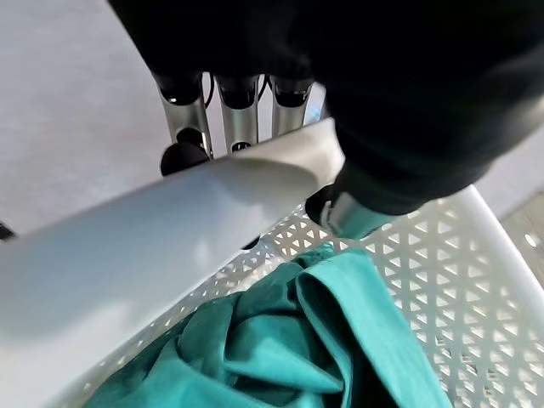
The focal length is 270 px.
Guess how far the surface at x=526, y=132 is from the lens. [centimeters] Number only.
6.4
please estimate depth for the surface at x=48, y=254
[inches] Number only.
2.5
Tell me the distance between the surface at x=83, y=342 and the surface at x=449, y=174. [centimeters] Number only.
10.2
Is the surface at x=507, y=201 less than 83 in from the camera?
Yes.
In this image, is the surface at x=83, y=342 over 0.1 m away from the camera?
No.
